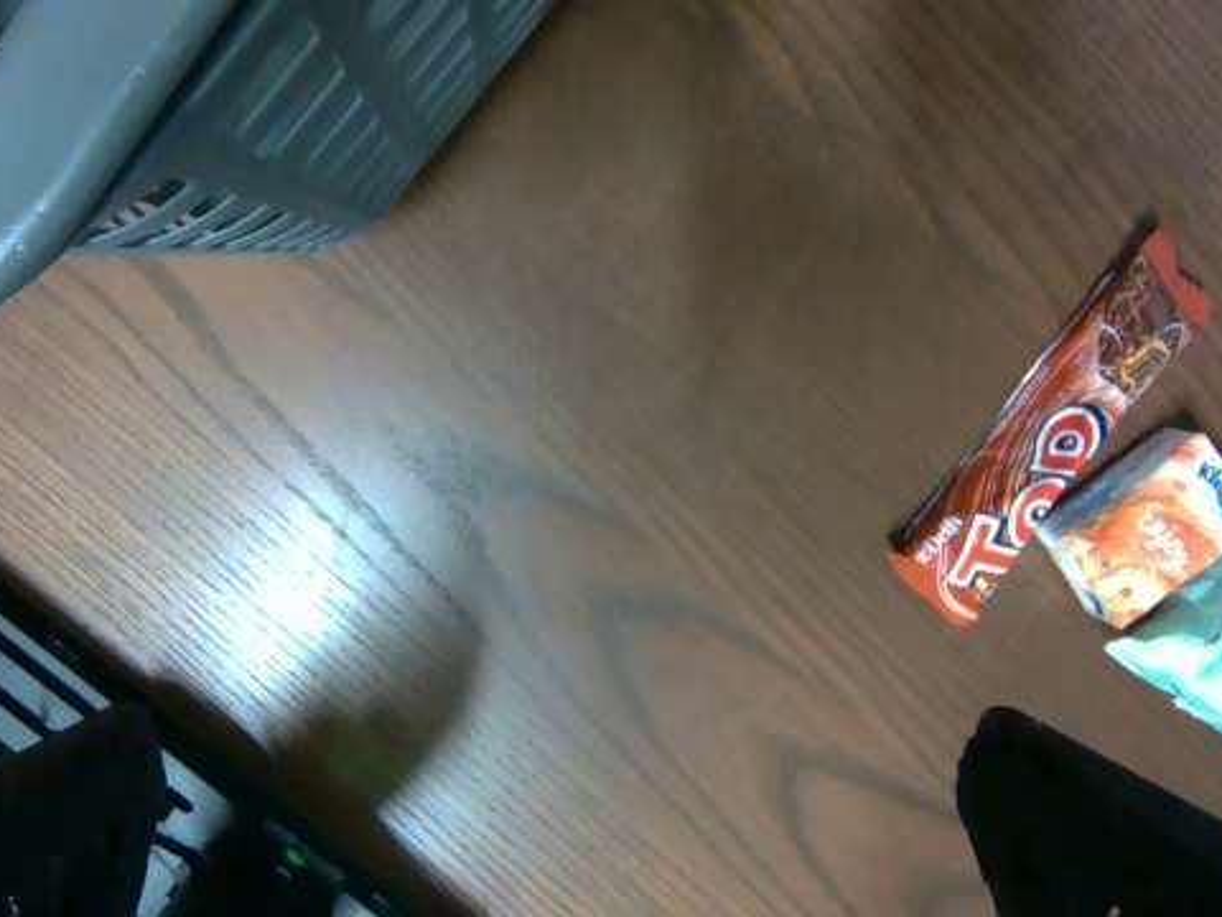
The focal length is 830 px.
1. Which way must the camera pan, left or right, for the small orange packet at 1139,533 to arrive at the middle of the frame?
right
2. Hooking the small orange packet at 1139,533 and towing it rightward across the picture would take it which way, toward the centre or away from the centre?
away from the centre
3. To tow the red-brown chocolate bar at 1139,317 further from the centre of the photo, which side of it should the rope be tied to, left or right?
right
